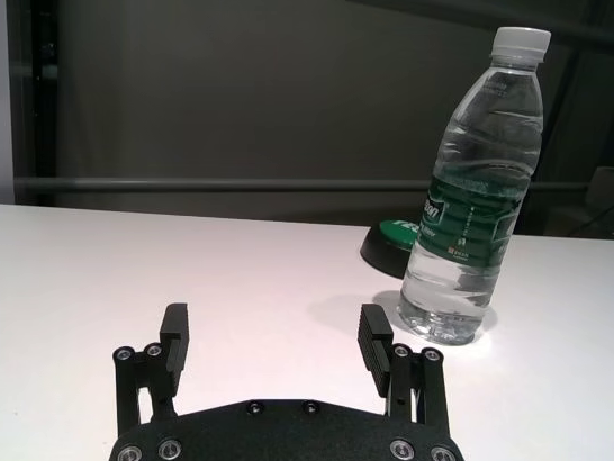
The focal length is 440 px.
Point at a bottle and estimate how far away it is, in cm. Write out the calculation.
Location: (488, 152)
Edge pixels: (426, 336), (531, 29)
Apparent size = √((531 − 426)² + (336 − 29)²) = 324 px
Actual size ≈ 21.5 cm
Depth = focal length × actual size ÷ apparent size = 440 × 21.5 ÷ 324 = 29.2 cm
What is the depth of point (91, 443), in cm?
20.2
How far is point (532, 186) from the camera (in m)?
1.052
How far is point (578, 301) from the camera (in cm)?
41.5
